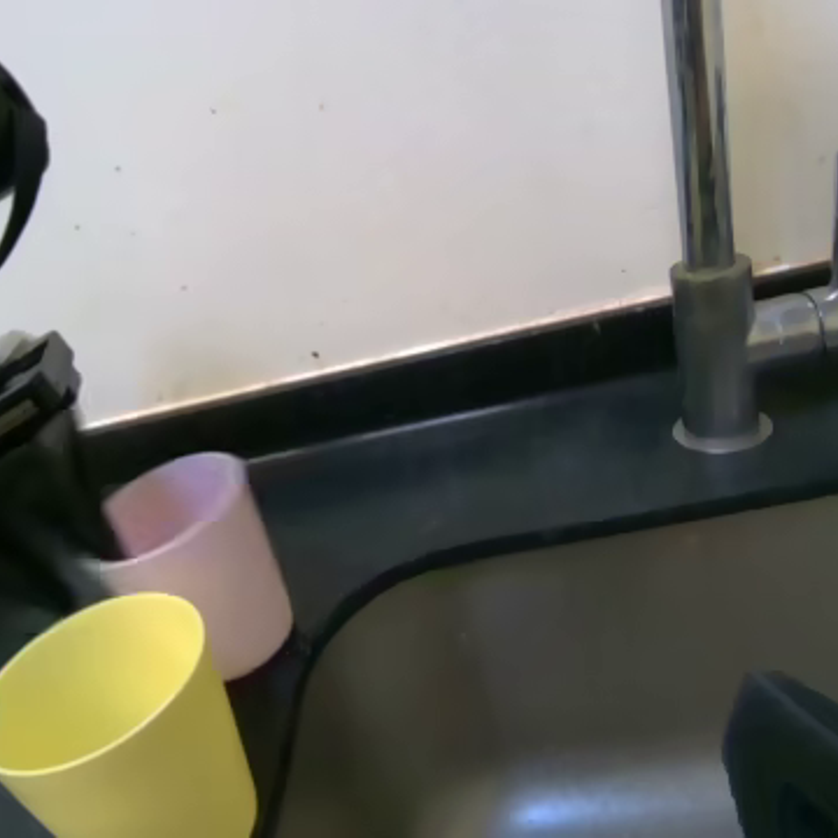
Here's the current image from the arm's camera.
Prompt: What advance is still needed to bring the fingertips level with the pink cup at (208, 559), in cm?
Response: 17.6 centimeters.

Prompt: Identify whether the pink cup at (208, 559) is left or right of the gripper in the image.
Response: Left.

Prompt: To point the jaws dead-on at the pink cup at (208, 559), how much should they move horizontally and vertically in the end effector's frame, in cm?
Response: Left by 6.4 centimeters, down by 11.8 centimeters.

